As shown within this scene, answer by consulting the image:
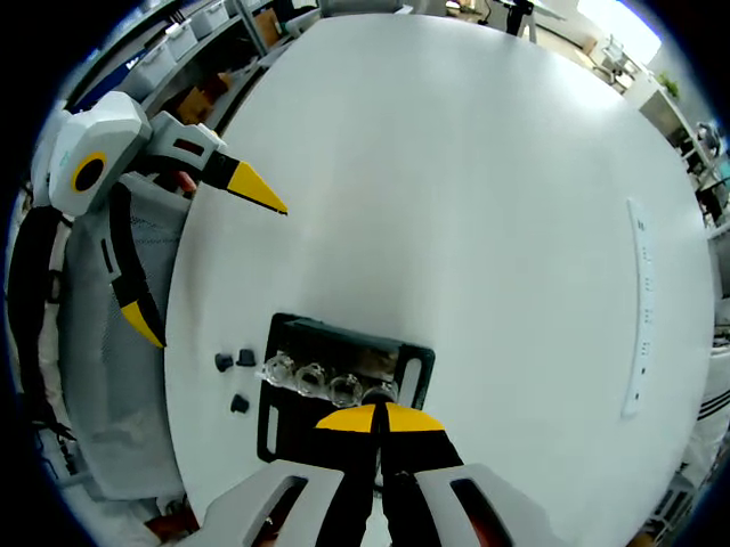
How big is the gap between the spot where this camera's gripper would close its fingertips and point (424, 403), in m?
0.075

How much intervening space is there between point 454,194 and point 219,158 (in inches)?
7.61

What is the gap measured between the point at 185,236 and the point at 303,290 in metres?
0.184

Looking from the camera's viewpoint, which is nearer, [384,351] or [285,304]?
[384,351]

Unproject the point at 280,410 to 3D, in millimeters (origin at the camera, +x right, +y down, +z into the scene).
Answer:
(-87, 109, 186)

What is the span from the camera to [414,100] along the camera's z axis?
0.719 ft

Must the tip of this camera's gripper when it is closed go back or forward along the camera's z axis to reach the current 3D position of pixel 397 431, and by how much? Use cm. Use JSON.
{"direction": "back", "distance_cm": 4.5}

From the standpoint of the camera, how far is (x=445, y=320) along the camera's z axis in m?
0.189

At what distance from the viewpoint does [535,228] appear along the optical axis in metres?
0.192

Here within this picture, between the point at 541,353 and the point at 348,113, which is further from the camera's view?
the point at 348,113

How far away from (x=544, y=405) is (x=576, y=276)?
0.428 feet

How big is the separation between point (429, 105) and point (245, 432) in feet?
1.347

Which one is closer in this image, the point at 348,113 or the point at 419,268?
the point at 419,268

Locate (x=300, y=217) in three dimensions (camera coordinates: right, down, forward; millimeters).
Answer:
(-71, -67, 210)

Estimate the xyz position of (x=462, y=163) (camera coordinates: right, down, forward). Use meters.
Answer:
(0.084, -0.124, 0.204)

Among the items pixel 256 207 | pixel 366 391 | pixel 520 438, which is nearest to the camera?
pixel 366 391

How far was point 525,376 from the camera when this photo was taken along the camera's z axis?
0.580 feet

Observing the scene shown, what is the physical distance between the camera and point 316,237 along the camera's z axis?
206mm

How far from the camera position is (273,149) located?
22.4 centimetres

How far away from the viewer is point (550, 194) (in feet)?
0.637

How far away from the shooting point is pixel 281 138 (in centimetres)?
22.6

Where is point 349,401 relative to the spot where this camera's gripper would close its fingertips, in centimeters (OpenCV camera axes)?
(-2.1, 0.7, 1.1)

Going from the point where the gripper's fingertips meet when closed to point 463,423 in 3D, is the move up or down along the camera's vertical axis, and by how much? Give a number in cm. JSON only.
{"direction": "down", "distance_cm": 5.4}

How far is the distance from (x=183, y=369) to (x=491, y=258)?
345 mm

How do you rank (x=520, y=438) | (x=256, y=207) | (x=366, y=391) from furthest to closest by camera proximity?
(x=256, y=207) > (x=520, y=438) > (x=366, y=391)

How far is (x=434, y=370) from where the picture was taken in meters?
0.185

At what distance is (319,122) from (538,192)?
0.252 meters
